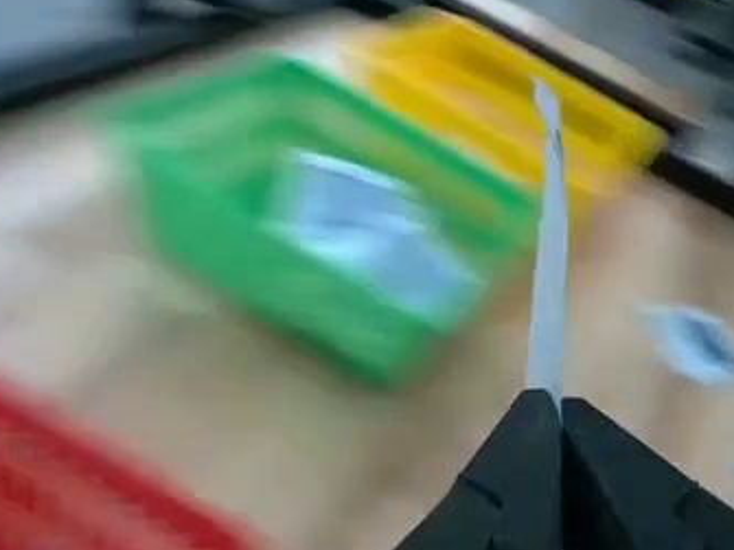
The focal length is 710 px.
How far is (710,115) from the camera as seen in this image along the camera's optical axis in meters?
0.532

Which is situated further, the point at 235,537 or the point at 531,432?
the point at 235,537

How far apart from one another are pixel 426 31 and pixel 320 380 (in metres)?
0.255

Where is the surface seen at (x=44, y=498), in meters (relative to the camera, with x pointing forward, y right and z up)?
(0.196, -0.080, -0.057)

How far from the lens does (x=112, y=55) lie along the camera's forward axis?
399mm

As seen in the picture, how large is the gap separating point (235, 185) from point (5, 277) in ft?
0.349

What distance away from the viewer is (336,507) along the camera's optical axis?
9.69 inches

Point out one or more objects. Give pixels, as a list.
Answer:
- striped packet (553, 388)

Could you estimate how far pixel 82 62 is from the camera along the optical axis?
385 millimetres

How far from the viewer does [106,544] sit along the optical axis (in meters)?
0.193

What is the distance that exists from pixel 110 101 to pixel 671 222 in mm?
334

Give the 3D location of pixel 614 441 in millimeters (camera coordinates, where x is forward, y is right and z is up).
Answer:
(83, 31, -21)

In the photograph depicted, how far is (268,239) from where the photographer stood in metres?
0.263

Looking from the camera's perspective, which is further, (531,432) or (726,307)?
(726,307)

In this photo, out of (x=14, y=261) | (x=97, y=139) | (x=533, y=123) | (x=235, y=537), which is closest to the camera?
(x=235, y=537)

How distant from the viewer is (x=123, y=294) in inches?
11.64

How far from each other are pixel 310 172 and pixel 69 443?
16.8cm

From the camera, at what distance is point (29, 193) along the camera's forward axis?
1.070ft
